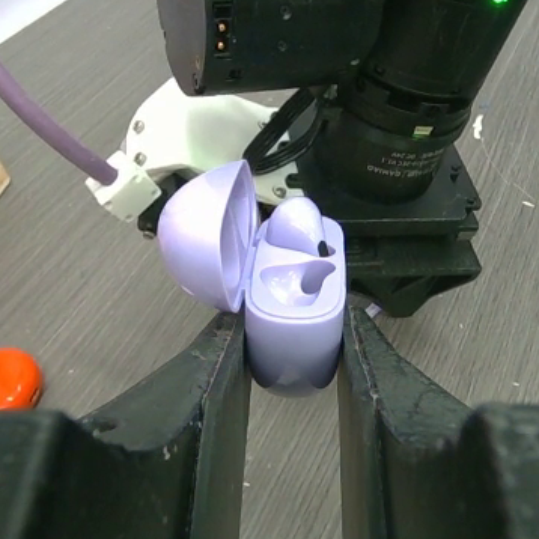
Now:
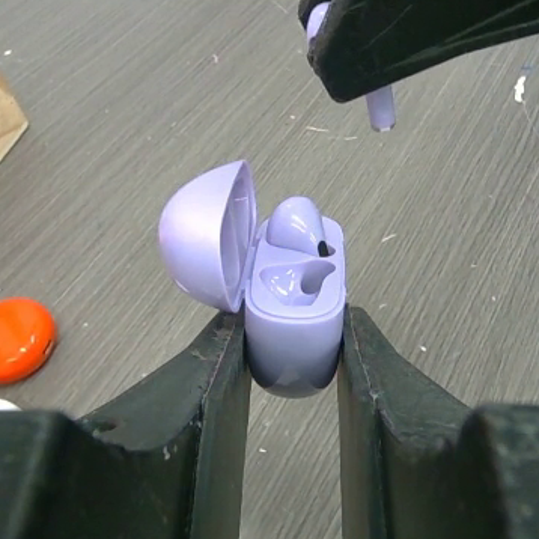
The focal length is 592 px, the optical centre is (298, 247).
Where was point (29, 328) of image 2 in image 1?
[15, 378]
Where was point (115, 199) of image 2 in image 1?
[96, 248]
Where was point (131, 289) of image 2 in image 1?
[115, 335]
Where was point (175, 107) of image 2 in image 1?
hidden
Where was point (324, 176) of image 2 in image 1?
hidden
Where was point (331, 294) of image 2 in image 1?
moved
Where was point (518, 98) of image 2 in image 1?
[477, 135]
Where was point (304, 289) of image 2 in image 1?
moved
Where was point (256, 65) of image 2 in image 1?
hidden
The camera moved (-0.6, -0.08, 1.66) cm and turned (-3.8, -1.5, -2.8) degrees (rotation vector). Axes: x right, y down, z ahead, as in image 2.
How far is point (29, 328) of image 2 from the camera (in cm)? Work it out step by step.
Same point in image 1: (15, 378)
Lens distortion: small
Corrected for the turn = (15, 378) rotated by (3.8, 1.5, 2.8) degrees = (32, 323)
Disparity in y = 323 − 328 = -5 px, too small to triangulate
Depth ≈ 31.6 cm
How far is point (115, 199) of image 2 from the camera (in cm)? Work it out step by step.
Same point in image 1: (96, 248)
Lens distortion: small
Corrected for the turn = (96, 248) rotated by (3.8, 1.5, 2.8) degrees = (114, 199)
Disparity in x = 114 − 115 = -1 px, too small to triangulate
Depth ≈ 40.1 cm
